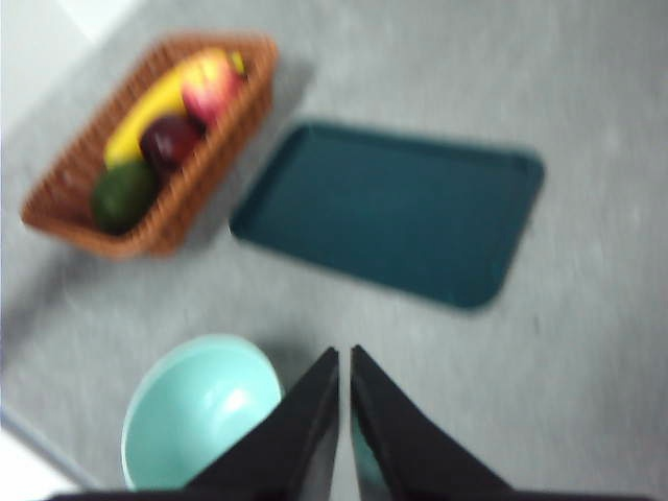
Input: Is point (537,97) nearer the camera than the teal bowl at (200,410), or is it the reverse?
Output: teal bowl at (200,410)
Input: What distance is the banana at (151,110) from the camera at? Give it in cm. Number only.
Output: 53.6
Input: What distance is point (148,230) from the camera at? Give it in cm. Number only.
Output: 42.4
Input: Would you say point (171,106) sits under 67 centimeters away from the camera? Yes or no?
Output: yes
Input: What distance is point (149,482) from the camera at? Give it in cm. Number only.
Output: 33.3
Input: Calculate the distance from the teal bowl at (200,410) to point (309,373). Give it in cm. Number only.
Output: 30.7
